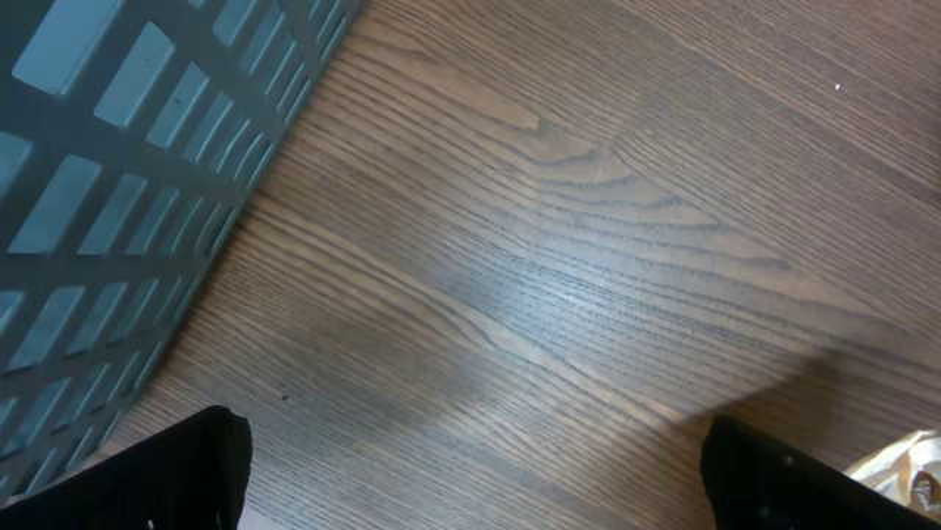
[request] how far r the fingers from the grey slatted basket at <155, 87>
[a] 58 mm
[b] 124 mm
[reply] b
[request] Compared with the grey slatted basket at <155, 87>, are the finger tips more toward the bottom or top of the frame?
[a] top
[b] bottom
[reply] b
